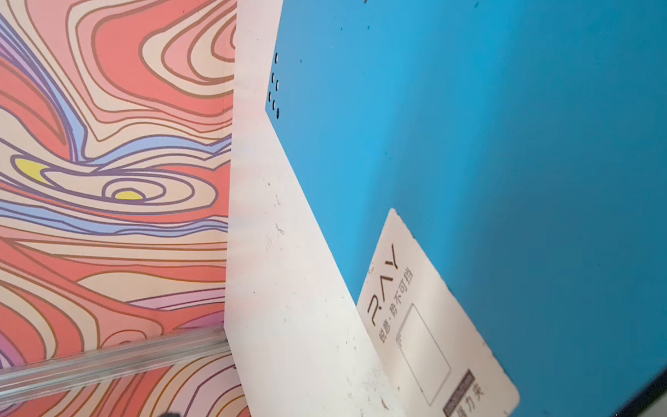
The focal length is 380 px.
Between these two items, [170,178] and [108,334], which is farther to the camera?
[108,334]

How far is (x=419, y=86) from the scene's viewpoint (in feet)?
0.467

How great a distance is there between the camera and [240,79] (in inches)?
18.99

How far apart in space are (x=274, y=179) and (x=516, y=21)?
31.1cm

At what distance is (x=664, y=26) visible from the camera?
66mm

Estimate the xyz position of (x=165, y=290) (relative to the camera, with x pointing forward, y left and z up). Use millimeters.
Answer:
(649, 271, -127)

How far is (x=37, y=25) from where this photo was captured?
44.9cm

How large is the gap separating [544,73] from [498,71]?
1.6 centimetres

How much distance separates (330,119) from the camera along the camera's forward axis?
0.740ft

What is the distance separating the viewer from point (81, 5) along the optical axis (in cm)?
45.4

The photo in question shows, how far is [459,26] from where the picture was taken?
0.121 meters

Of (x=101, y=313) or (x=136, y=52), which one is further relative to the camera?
(x=101, y=313)

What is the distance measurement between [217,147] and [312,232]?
31.8 centimetres

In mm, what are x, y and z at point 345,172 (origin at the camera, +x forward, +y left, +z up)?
(208, -8, 18)

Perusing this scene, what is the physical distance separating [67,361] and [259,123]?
1.667 feet

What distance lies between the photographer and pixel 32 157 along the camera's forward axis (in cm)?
50.1

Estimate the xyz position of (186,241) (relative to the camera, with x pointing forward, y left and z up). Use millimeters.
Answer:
(625, 229, -50)

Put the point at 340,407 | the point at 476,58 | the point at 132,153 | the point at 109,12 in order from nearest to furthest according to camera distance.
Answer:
the point at 476,58 < the point at 340,407 < the point at 109,12 < the point at 132,153

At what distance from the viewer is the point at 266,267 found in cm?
43.5

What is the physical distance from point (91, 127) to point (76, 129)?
0.60 inches

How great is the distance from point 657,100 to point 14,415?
78.7 cm

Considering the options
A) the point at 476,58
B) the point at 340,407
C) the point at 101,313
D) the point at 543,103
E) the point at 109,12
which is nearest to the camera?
the point at 543,103

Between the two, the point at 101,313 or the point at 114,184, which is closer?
the point at 114,184
